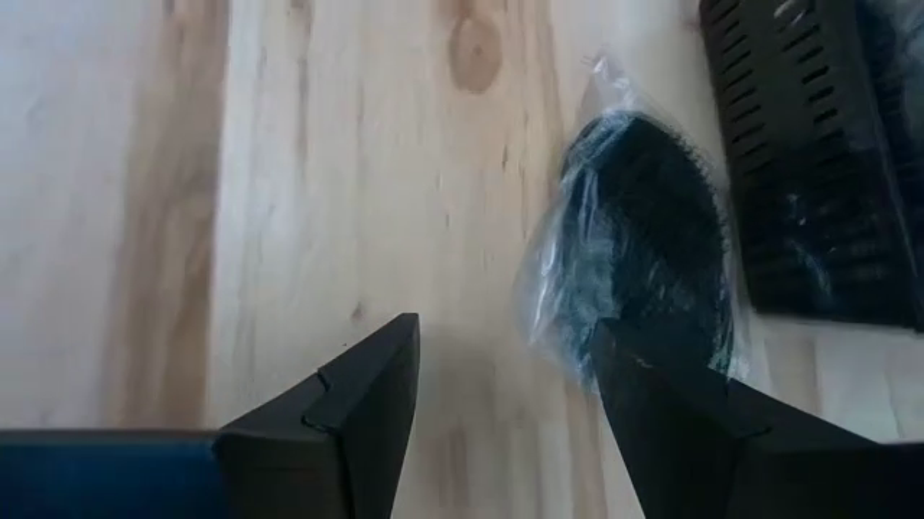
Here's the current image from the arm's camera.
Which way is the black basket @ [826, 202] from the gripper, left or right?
Right
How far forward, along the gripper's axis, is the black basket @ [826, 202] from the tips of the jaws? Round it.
4 cm
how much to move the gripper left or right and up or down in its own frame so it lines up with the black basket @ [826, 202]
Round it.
Right by 9 cm and up by 3 cm
